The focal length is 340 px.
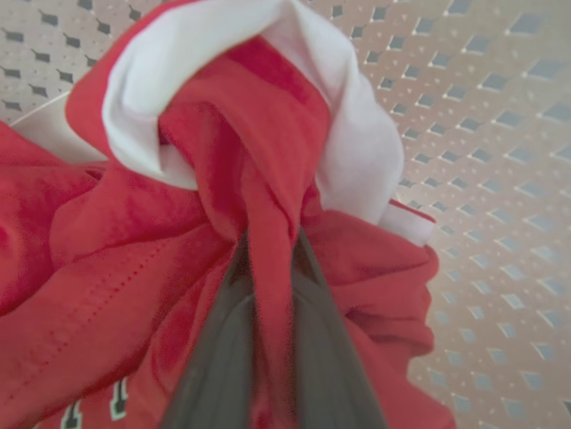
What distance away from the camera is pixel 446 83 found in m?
0.13

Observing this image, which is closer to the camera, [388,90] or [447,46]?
[447,46]

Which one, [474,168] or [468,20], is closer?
[468,20]

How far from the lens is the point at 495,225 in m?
0.14

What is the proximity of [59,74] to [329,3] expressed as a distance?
118 millimetres

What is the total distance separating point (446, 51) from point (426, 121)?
0.03m

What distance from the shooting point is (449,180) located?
15.6 cm

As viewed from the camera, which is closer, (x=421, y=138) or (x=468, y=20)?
(x=468, y=20)

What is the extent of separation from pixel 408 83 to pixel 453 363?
128mm

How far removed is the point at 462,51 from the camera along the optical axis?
0.12 m

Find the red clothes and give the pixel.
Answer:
[48, 248]

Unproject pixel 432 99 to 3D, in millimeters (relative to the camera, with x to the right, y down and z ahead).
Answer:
(59, -46, 139)

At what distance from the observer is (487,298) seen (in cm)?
15.5

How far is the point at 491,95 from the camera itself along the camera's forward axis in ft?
0.39

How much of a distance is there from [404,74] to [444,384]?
139 mm

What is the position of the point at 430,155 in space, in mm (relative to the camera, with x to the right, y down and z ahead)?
(66, -27, 157)

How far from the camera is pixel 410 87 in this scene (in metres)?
0.14

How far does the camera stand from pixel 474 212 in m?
0.15
